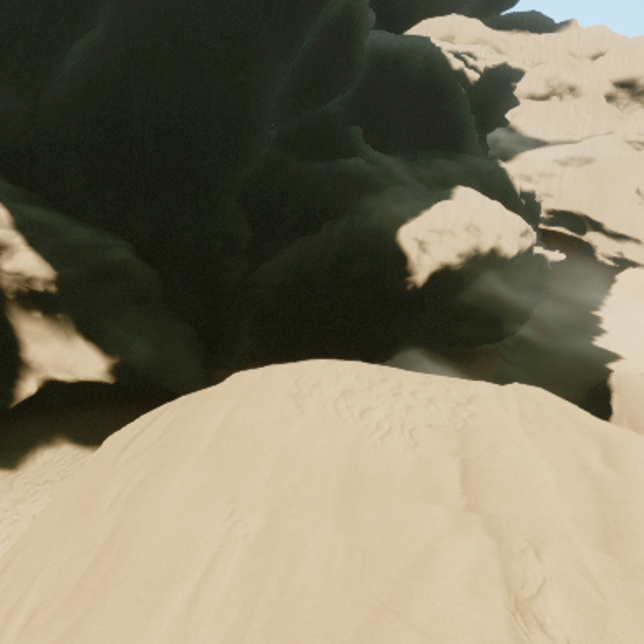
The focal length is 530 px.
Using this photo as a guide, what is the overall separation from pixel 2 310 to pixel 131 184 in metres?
12.0

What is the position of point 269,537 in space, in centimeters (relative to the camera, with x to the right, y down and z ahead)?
(-72, 269, 706)

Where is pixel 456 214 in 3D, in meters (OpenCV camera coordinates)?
(7.17, -6.00, 29.08)

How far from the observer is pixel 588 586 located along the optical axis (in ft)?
17.9

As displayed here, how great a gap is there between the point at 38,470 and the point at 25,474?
491 mm

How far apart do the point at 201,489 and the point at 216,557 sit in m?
1.36

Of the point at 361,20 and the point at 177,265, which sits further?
the point at 361,20

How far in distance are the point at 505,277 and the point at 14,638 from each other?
2950 cm

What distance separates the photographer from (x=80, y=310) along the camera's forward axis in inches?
957

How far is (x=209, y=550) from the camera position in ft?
22.3

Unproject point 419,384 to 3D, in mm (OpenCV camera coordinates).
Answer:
(1840, 1155, 10709)

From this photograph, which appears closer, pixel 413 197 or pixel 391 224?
pixel 391 224

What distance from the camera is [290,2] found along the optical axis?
96.8 feet

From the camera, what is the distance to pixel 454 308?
102 feet

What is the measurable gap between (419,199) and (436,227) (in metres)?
4.85

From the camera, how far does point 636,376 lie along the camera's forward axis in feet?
105

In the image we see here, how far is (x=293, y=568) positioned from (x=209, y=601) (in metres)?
0.97

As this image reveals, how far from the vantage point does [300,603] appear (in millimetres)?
5688

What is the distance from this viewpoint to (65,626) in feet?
20.9

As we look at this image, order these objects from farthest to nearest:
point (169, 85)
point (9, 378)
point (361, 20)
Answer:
1. point (361, 20)
2. point (169, 85)
3. point (9, 378)

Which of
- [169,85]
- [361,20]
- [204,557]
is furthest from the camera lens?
[361,20]

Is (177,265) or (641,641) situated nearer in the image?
(641,641)

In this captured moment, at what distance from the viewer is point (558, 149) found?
6832 centimetres
